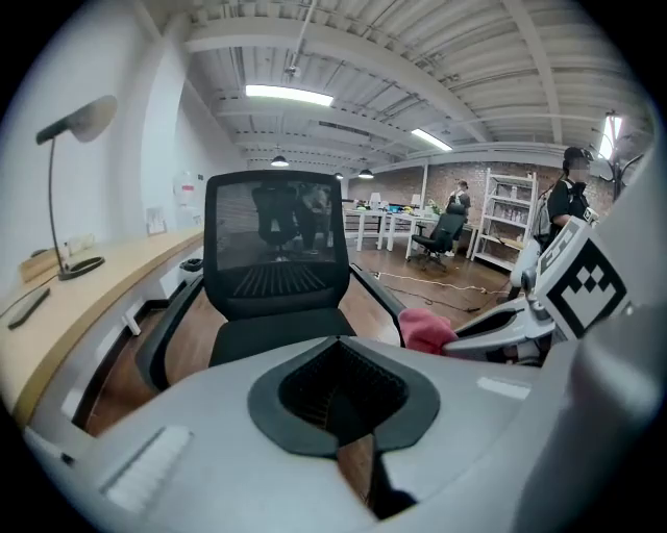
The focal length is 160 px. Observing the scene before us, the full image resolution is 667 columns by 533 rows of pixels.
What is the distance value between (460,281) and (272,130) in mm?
5503

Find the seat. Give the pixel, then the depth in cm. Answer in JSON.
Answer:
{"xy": [260, 336], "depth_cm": 48.2}

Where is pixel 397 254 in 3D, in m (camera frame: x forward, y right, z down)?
(2.888, 1.230, -0.128)

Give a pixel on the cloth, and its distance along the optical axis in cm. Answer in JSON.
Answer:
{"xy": [422, 329], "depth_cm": 16.6}

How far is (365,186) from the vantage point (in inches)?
230.63

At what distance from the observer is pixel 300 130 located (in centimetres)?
351.6

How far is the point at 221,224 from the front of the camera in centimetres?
44.4

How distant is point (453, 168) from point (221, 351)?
17.473 feet

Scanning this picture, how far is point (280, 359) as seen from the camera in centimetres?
7.6

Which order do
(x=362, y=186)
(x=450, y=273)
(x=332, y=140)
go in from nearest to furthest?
(x=450, y=273) < (x=332, y=140) < (x=362, y=186)

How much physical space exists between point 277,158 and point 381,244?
11.646 ft

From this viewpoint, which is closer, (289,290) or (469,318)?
(289,290)

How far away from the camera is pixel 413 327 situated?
17.6cm

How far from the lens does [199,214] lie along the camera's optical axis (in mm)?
1691

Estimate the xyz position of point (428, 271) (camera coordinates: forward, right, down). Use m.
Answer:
(2.203, 1.470, 0.155)

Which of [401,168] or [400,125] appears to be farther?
[401,168]

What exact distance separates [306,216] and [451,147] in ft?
13.419

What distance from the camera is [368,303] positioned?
1.431 m

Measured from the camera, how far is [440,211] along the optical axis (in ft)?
8.442
